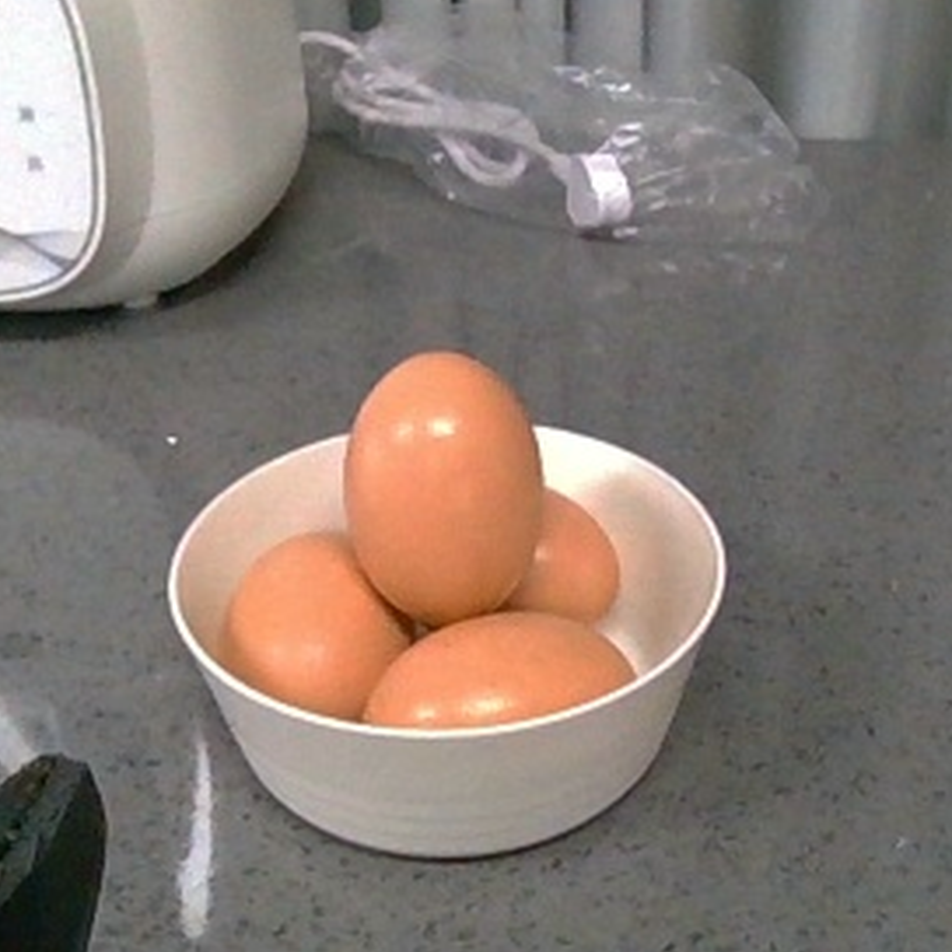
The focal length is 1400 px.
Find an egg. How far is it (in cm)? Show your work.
Pixel: (442, 449)
Endpoints: (442, 351), (442, 624)
Span in the image = 624 − 351 = 273 px
True span ≈ 5.9 cm
Depth = focal length × true span / span in the image = 1400 × 5.9 / 273 = 30.3 cm
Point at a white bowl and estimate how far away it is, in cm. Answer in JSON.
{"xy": [390, 789], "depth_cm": 27.2}
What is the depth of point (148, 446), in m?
0.449
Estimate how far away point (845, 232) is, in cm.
61.6
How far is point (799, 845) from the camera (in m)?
0.294
